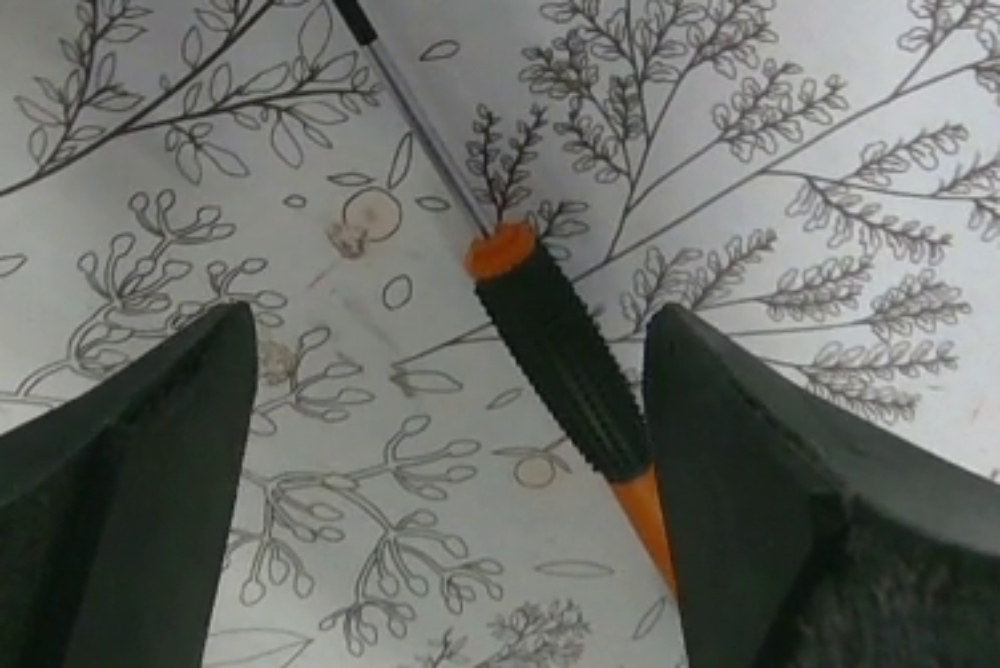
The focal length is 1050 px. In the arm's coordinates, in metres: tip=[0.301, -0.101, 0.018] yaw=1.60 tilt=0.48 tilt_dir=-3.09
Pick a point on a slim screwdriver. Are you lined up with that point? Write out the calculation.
Slim screwdriver: at (522, 320)
Going straight down, the gripper lands at: (448, 279)
Error right in the picture: about 0.011 m
Error up in the picture: about -0.002 m
Picture right, in the arm's axes = (cos(yaw), sin(yaw)) = (cos(1.60), sin(1.60)) = (-0.029, 1.000)
Picture up, in the arm's axes = (-sin(yaw), cos(yaw)) = (-1.000, -0.029)
Move = error right * picture right + error up * picture up = 0.011 * (-0.029, 1.000) + (-0.002) * (-1.000, -0.029) = (0.002, 0.011) m
Goal = tip + move = (0.301, -0.101) + (0.002, 0.011) = (0.303, -0.090) m
Length of the move = sqrt(0.002^2 + 0.011^2) = 0.011 m
Lined up (within 0.02 m)? 0.011 < 0.02, so yes
